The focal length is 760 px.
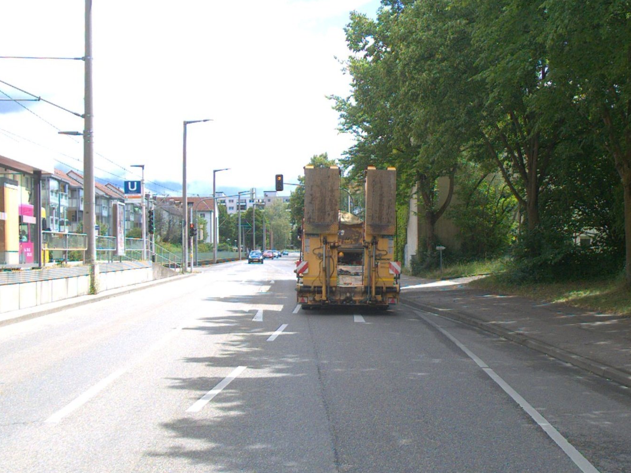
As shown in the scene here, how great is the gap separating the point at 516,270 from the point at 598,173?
161 inches

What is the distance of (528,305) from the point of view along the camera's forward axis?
19.2 metres

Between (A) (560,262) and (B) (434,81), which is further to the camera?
(A) (560,262)

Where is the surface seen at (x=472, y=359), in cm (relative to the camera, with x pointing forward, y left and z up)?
(1122, -233, -174)

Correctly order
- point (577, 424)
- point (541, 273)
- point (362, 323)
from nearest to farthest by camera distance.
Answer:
1. point (577, 424)
2. point (362, 323)
3. point (541, 273)

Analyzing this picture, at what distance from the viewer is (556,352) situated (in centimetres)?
1158

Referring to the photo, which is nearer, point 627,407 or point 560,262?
point 627,407

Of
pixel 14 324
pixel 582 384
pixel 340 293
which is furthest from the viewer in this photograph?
pixel 340 293

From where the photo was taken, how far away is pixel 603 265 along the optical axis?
24768 millimetres

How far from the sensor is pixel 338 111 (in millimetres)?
40668

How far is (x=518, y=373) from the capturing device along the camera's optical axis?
9.96 metres

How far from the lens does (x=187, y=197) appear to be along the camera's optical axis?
51256 millimetres

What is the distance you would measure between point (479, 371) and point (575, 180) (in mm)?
18792

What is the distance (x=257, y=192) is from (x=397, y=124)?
139 feet

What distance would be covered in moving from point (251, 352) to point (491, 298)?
12366mm

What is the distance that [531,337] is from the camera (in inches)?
521

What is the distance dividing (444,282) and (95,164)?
1527cm

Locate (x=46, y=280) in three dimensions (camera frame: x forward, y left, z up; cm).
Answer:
(1929, 667, -103)

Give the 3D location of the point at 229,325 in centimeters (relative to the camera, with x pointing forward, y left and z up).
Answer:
(1605, 180, -179)

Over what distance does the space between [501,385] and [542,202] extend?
20018 millimetres

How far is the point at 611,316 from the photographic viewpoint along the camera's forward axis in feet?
50.7

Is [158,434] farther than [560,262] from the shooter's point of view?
No

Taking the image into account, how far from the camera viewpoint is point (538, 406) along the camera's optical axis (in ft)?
25.4
